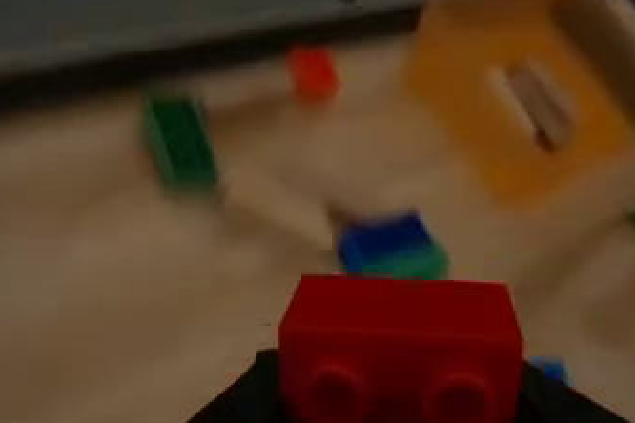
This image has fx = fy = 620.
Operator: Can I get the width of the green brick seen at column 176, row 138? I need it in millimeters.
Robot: 38
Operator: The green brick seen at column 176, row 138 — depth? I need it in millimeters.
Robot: 391
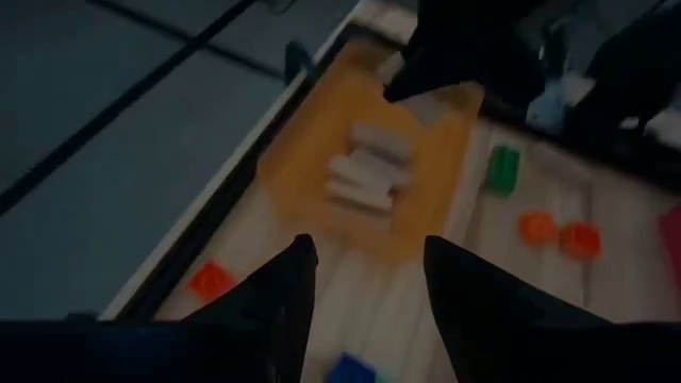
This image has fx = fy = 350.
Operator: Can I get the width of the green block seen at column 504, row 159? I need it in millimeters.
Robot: 35
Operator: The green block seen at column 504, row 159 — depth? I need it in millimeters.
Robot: 436
